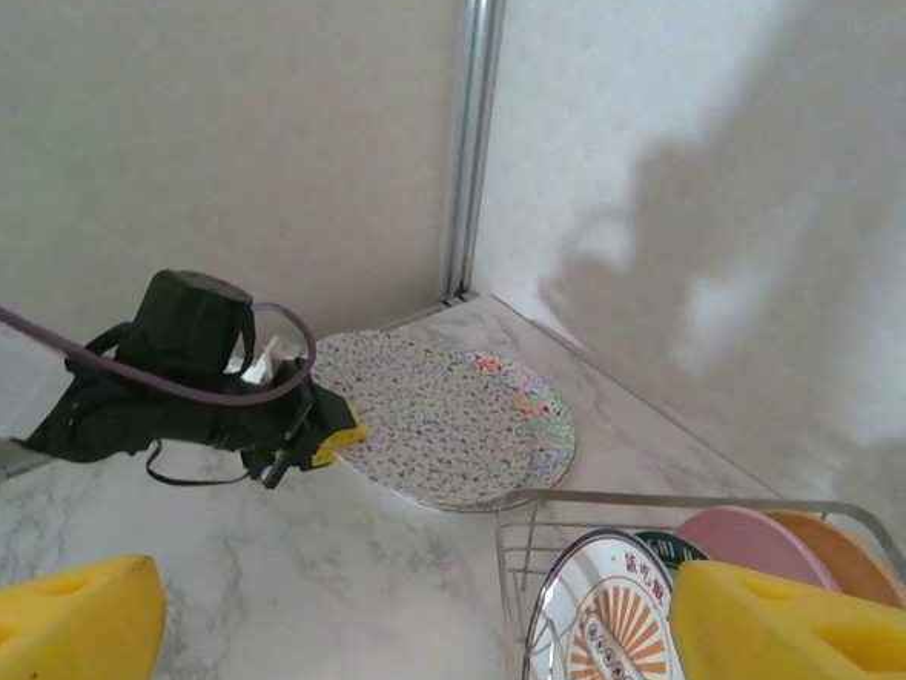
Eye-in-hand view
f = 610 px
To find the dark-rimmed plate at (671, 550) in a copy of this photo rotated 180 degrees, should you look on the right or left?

left

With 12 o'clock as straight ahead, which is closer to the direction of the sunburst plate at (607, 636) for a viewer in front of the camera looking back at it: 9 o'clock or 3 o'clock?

9 o'clock

